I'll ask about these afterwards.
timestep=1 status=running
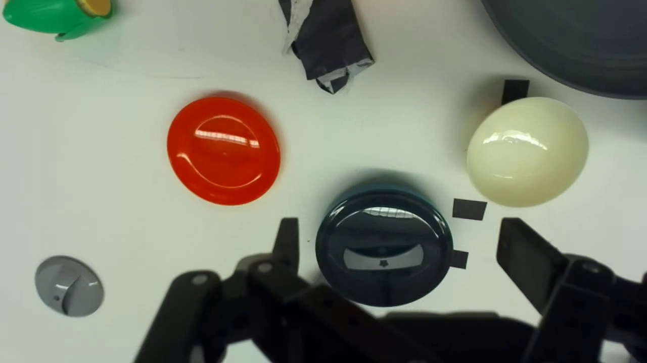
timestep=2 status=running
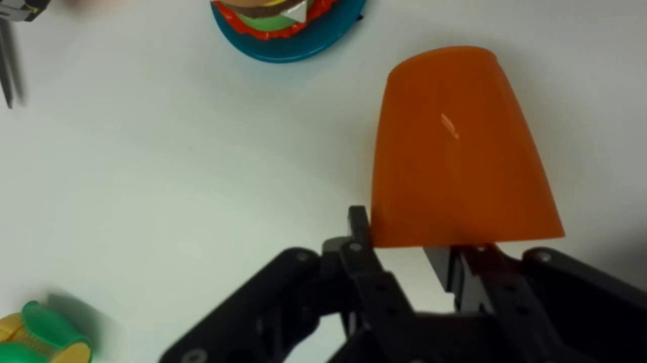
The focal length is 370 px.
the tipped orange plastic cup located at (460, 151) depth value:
137 mm.
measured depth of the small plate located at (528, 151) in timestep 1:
298 mm.
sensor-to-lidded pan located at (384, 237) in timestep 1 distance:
306 mm.
